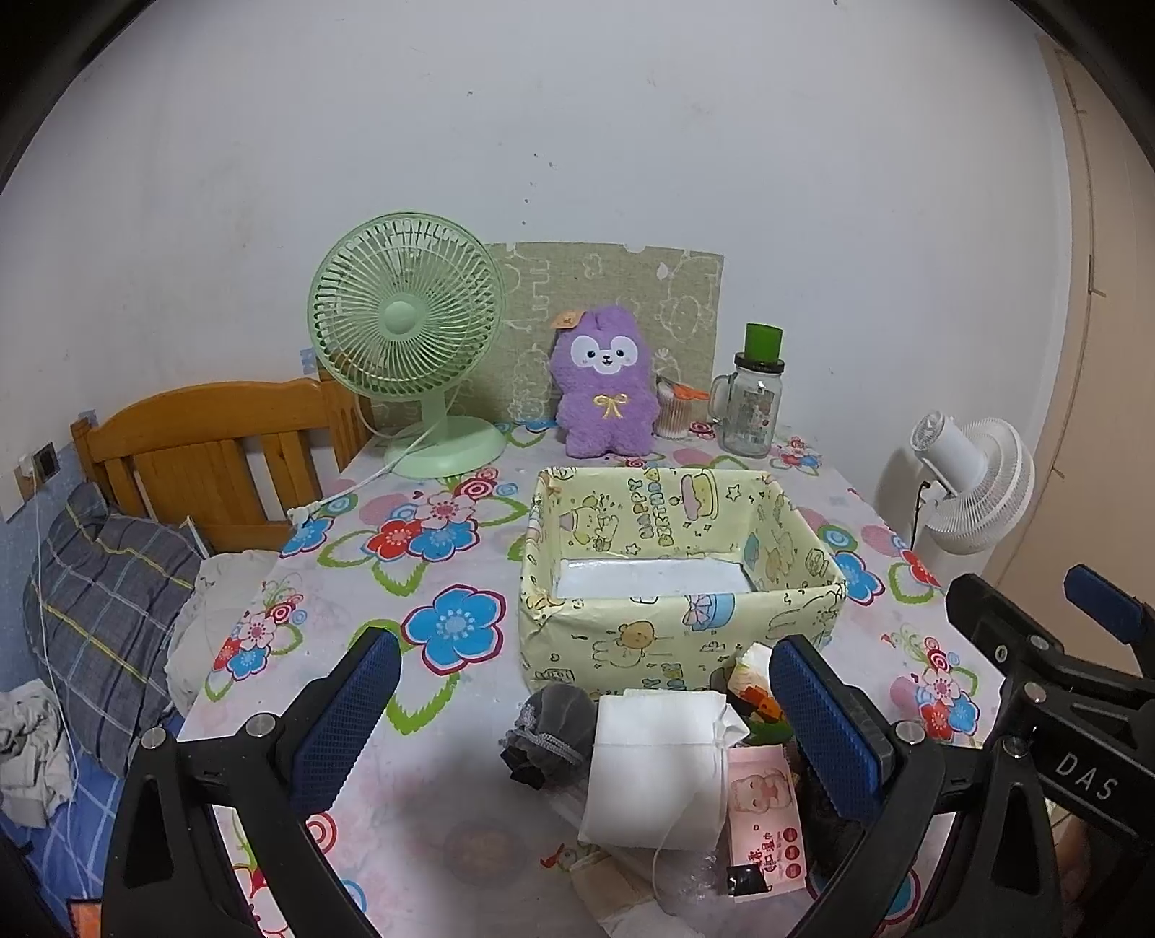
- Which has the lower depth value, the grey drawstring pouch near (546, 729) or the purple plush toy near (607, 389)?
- The grey drawstring pouch
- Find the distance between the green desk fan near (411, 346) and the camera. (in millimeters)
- 416 millimeters
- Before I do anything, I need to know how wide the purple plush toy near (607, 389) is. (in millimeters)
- 133 millimeters
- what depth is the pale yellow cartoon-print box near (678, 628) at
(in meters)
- 0.227 meters
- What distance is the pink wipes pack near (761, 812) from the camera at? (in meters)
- 0.176 meters
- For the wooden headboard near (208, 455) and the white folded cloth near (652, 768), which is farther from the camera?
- The wooden headboard
